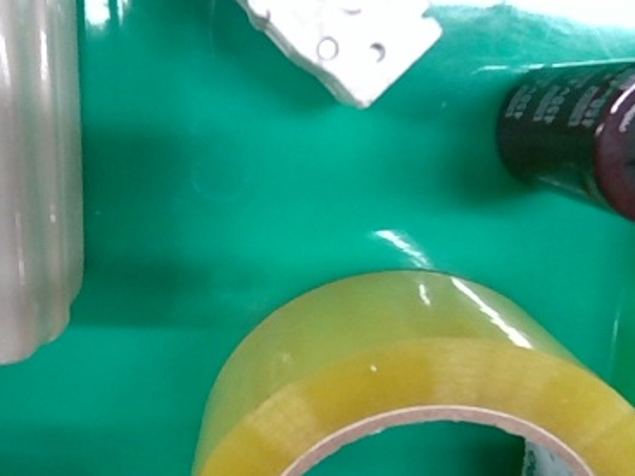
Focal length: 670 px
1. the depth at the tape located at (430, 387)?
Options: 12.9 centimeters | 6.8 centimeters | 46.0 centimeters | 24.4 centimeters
12.9 centimeters
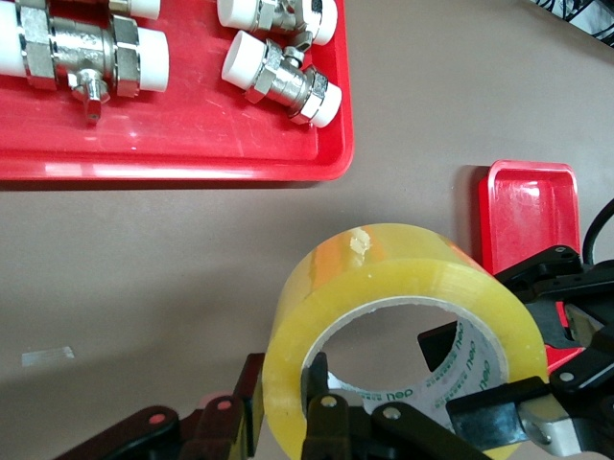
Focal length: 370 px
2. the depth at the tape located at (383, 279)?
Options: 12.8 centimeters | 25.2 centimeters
12.8 centimeters
